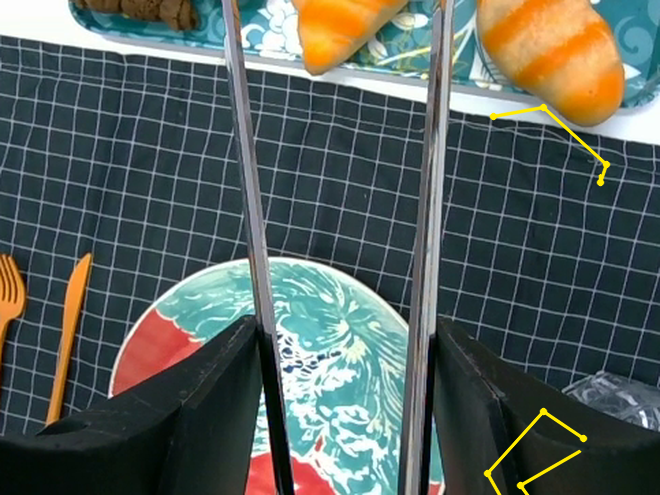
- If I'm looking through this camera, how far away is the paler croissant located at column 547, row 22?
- 0.278 m.
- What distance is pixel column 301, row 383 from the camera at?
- 0.343 m.
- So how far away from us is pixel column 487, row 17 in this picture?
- 0.296 m.
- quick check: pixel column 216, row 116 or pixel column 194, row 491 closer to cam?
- Pixel column 194, row 491.
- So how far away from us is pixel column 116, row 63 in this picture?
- 0.366 m.
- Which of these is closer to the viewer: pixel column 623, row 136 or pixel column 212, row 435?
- Pixel column 212, row 435.
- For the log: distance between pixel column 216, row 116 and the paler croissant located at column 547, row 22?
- 0.207 m.
